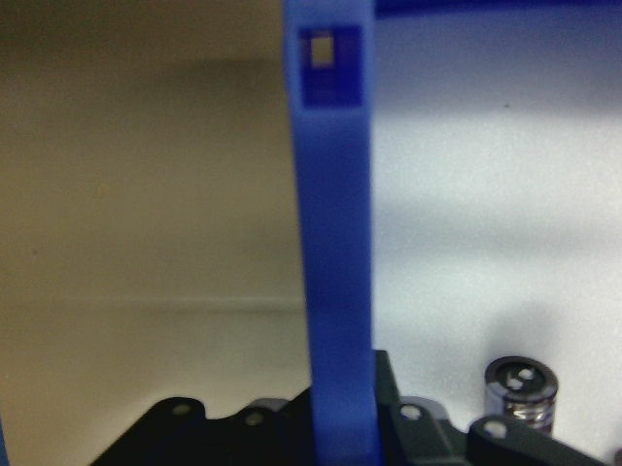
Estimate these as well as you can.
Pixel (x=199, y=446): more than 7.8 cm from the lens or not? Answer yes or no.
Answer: Yes
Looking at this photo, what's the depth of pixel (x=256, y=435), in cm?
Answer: About 10.4 cm from the camera.
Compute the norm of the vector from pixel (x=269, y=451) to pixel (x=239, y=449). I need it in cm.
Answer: Best guess: 0.7 cm.
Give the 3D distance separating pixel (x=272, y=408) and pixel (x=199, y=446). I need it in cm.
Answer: They're about 2.1 cm apart.
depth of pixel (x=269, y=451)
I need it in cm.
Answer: Roughly 9.9 cm.
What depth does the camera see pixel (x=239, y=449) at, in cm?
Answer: It's roughly 9.9 cm from the lens.
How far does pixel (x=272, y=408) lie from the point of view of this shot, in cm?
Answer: The camera is 11.7 cm from pixel (x=272, y=408).
